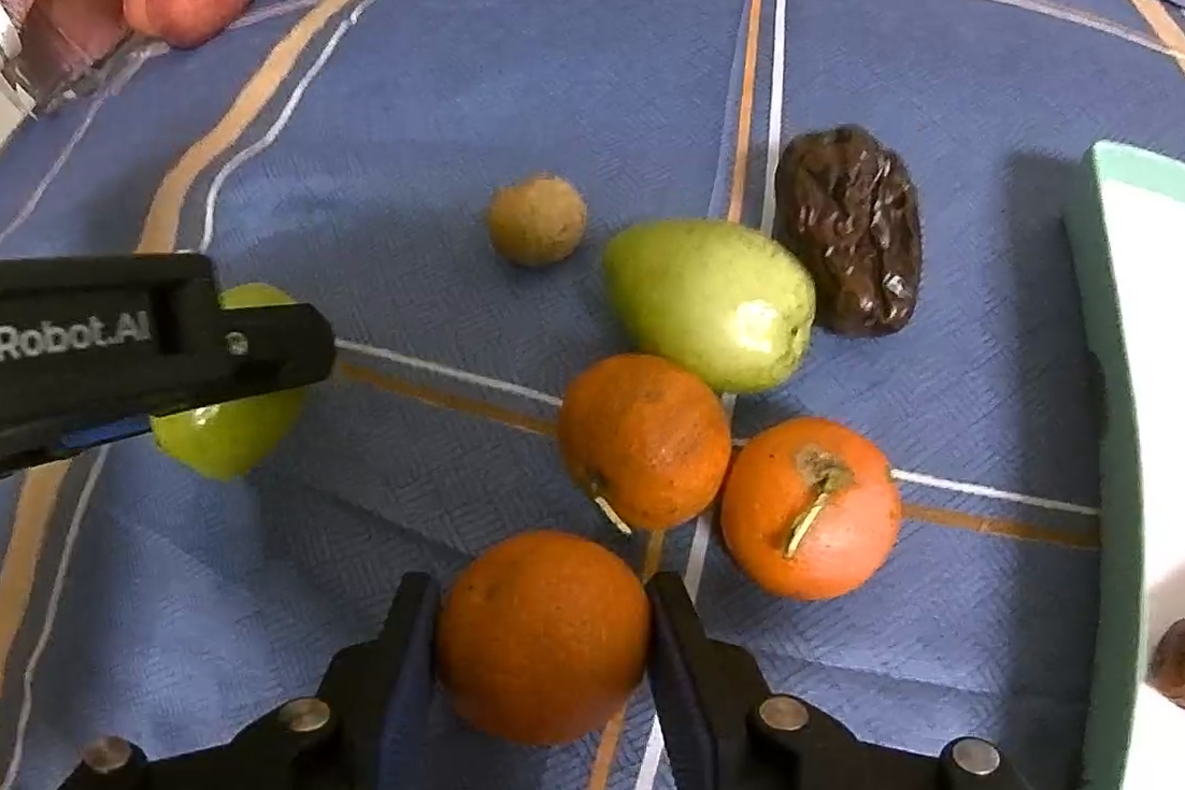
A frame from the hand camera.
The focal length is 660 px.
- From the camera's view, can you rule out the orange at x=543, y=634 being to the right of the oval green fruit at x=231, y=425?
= no
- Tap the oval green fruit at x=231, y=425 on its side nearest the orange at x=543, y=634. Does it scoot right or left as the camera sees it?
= left
